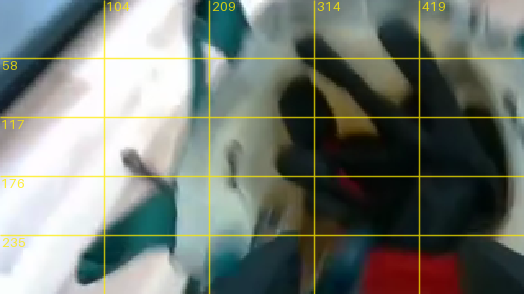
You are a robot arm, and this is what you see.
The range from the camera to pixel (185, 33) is 45.8 cm.
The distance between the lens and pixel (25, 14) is 199.9 cm.
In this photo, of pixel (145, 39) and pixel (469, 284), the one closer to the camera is pixel (469, 284).
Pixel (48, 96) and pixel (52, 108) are 1.6 cm apart.
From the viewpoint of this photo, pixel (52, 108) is 42.6 cm away.
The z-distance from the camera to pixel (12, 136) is 41.4 cm.
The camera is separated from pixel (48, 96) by 43.5 cm.
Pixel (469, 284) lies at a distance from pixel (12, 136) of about 40.0 cm.
